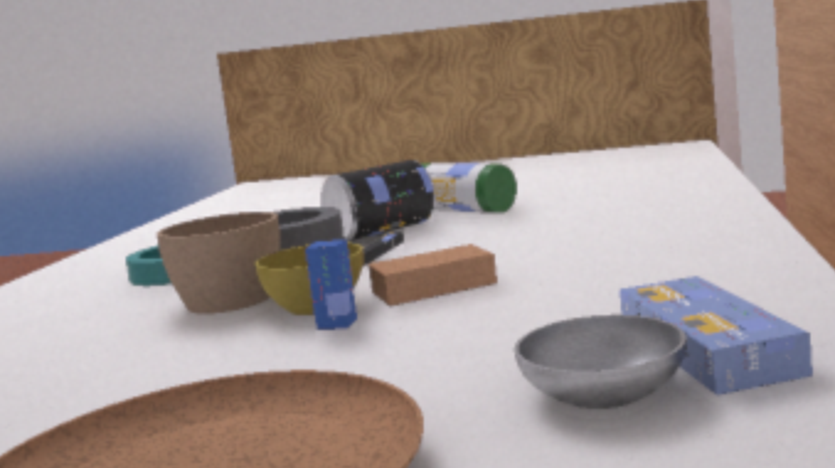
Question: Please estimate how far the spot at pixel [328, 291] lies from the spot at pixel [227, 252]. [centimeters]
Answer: 12.0

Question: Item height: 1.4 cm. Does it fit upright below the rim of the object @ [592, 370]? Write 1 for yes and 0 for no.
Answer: 1

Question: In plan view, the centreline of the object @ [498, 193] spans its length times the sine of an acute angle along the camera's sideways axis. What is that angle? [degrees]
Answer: 42

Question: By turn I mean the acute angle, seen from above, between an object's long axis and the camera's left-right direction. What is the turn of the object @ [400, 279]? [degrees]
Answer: 18

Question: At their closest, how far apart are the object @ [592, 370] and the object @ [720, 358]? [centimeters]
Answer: 0.4

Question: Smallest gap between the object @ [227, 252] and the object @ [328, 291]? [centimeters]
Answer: 9.0

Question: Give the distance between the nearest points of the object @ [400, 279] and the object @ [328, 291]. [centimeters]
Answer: 3.5

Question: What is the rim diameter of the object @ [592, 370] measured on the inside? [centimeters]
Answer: 8.9

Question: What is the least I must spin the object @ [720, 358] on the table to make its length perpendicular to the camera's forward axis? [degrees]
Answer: 82

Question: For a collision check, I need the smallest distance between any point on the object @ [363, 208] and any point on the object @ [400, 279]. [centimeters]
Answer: 20.5

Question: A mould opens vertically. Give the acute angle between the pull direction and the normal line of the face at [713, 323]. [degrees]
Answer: 0

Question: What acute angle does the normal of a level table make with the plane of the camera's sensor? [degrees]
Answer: 11

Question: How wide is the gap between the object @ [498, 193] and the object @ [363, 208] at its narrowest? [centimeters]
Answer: 3.1

